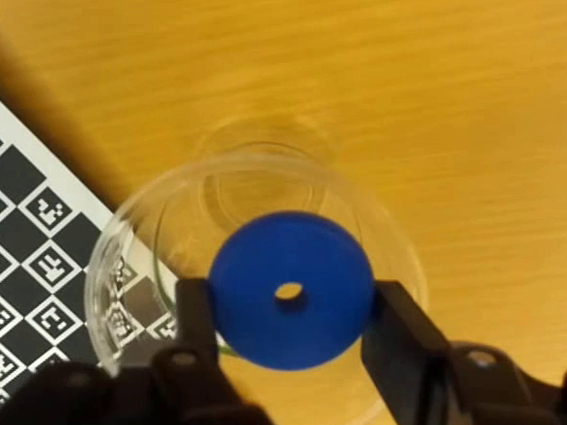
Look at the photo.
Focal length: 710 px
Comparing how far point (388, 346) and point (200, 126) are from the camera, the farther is point (200, 126).
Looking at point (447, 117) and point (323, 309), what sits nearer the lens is point (323, 309).
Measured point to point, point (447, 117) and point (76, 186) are 5.9 in apart.
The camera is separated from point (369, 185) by 11.9 in.
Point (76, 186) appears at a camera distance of 11.3 in.
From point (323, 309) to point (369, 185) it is 5.6 in.
